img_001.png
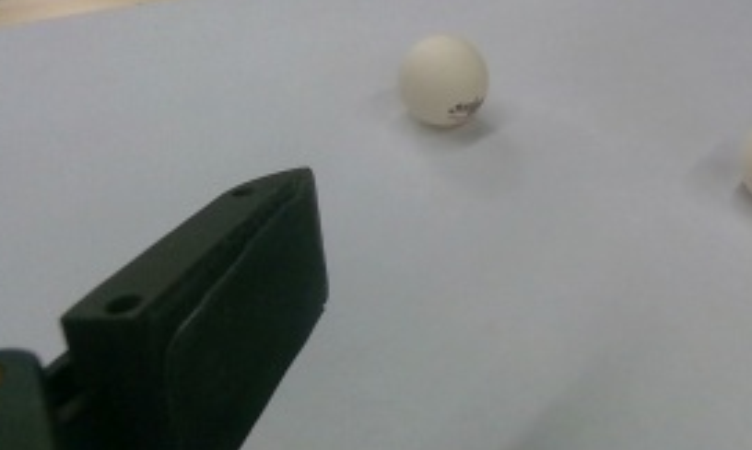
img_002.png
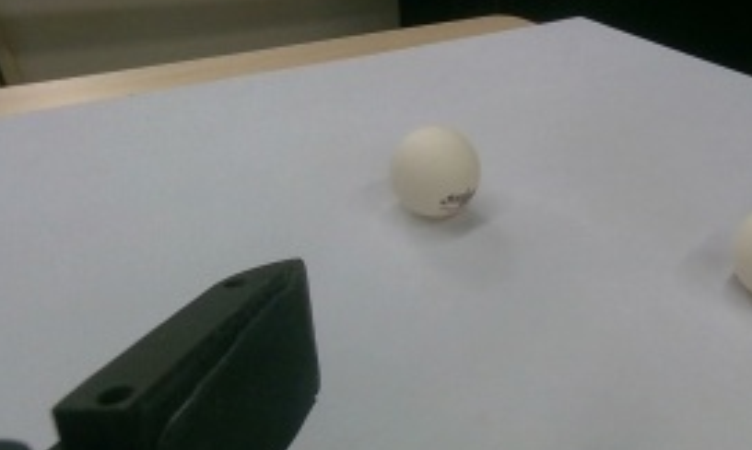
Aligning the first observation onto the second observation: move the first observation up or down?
Down.
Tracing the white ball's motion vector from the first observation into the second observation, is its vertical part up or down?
Down.
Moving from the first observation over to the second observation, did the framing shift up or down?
Up.
